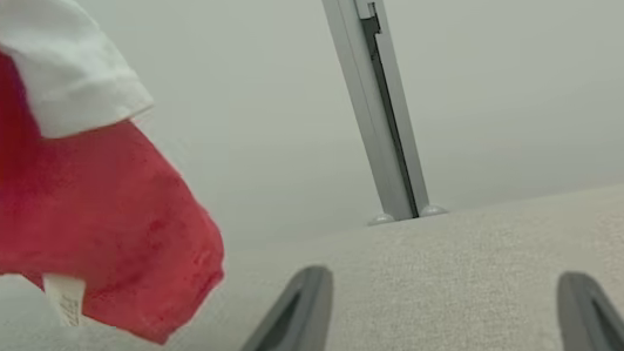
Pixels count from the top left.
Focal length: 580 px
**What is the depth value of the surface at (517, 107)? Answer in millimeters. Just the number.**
667

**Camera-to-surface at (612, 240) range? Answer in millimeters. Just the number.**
323

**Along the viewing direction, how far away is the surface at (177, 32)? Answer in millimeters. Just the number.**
749

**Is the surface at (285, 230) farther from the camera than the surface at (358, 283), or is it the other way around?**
surface at (285, 230)

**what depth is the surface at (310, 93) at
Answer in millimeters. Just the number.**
732

